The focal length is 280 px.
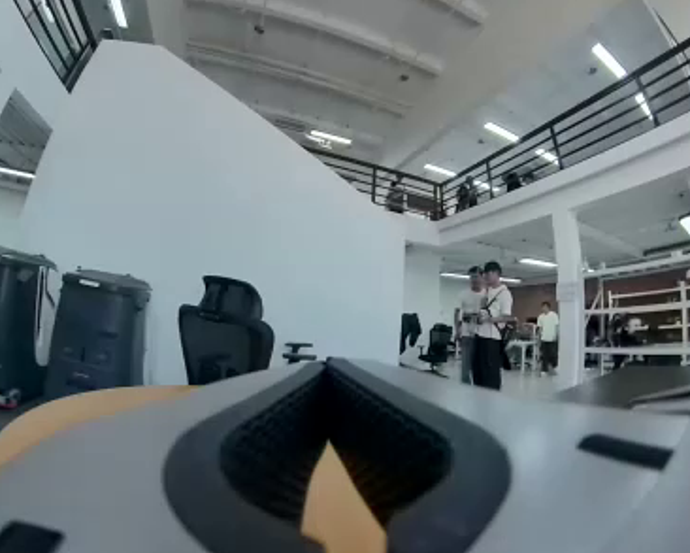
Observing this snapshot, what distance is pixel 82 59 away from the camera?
1.945 metres

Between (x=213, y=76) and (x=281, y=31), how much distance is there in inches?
96.41

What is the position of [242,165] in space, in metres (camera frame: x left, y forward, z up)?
(1.111, 2.776, 1.174)

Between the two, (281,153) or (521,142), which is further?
(521,142)

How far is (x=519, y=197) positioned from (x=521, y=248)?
2.979m

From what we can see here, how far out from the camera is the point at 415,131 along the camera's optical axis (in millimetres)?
7407

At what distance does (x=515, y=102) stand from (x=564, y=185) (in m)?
3.683

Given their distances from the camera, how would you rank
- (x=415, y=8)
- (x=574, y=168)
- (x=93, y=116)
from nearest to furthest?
(x=93, y=116) < (x=574, y=168) < (x=415, y=8)

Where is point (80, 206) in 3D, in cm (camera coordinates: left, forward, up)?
(254.4, 205.1, 55.2)

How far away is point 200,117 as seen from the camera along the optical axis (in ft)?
8.486

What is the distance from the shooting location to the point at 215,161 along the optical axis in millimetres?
2646

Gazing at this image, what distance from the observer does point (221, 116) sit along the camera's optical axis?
105.97 inches

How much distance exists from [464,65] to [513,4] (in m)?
1.816

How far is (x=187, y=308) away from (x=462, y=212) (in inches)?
218.85

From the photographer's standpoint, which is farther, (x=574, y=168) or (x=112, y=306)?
(x=574, y=168)

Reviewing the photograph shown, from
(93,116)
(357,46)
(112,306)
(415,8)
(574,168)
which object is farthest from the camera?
(357,46)

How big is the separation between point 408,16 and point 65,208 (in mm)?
6631

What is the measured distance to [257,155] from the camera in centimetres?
285.7

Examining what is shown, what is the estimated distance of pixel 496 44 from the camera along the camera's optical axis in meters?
4.324

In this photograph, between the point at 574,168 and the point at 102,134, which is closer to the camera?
the point at 102,134

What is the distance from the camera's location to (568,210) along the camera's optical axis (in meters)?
3.550

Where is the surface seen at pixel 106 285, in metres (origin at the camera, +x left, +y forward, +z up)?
(1.556, 1.553, -0.128)

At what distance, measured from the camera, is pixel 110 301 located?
1.579 metres
